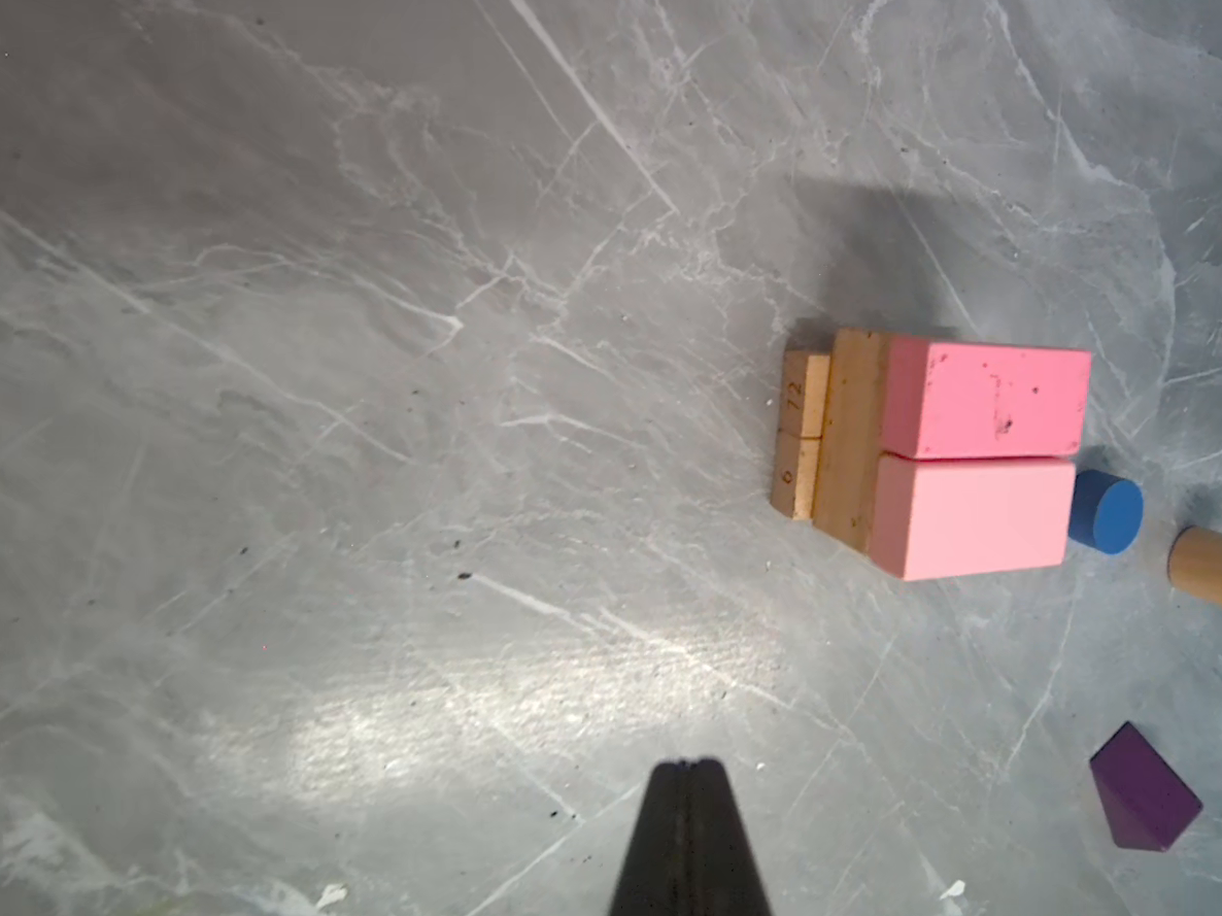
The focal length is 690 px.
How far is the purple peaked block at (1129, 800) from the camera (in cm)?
31.5
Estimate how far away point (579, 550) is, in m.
0.208
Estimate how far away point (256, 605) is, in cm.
17.6
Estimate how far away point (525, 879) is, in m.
0.217
